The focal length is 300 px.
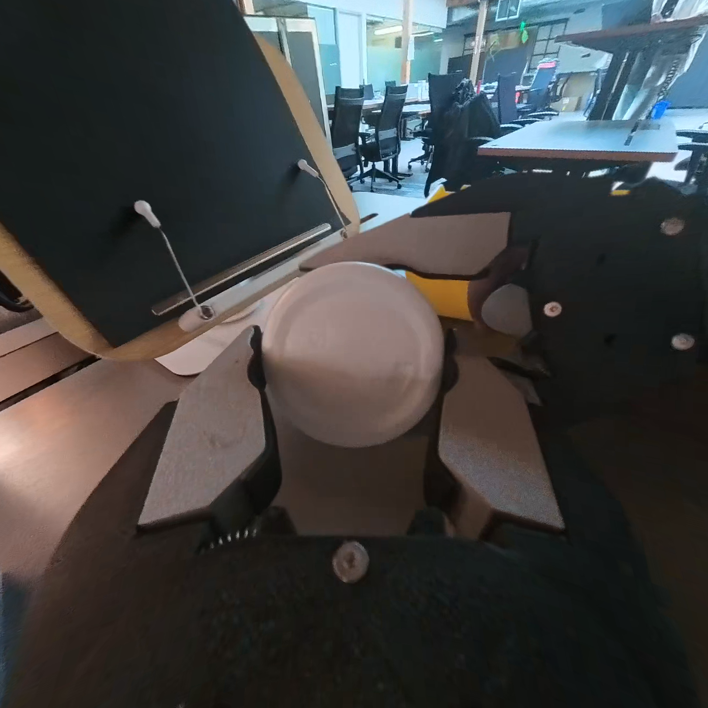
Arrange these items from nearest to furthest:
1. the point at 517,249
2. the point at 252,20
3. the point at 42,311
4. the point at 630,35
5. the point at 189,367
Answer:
1. the point at 517,249
2. the point at 42,311
3. the point at 189,367
4. the point at 252,20
5. the point at 630,35

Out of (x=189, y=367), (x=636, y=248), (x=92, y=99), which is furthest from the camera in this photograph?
(x=189, y=367)

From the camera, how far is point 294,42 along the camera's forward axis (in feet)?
2.383

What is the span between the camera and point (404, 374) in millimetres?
111

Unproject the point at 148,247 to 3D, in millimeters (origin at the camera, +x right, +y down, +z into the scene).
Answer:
(-157, -81, 227)

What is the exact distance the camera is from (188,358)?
33.3cm

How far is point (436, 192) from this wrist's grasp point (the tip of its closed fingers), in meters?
0.347

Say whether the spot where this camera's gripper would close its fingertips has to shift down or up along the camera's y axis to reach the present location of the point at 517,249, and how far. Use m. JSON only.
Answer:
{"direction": "up", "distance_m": 0.030}

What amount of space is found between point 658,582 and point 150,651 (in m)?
0.251

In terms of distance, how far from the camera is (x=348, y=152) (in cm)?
263.8

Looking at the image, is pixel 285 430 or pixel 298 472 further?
pixel 285 430

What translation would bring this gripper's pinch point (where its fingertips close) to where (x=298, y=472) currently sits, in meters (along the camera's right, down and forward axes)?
(-0.043, 0.106, 0.076)

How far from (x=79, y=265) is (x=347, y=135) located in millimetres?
2963

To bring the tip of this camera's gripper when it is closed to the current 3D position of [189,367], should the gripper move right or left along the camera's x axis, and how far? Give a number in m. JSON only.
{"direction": "left", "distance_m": 0.177}

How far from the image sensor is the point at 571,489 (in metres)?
0.065

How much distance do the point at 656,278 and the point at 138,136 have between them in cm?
33.3

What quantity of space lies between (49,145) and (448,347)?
0.283 metres

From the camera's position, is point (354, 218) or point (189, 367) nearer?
point (189, 367)

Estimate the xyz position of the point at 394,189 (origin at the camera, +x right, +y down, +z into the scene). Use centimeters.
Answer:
(51.8, -209.2, 377.4)

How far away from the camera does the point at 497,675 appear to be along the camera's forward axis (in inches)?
1.53

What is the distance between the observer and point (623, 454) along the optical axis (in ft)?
0.735

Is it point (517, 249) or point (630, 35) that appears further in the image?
point (630, 35)

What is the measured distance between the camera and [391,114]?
3.264 metres

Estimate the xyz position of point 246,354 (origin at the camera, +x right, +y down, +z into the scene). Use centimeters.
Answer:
(-3.9, 0.0, 10.8)

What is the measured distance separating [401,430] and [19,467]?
32.8cm

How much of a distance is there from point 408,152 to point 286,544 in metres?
5.910

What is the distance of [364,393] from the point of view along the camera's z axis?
0.371 ft
